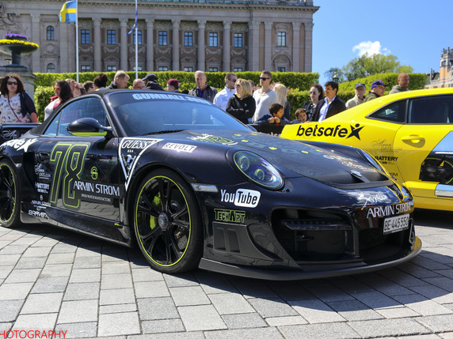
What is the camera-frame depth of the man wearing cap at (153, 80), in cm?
840.2
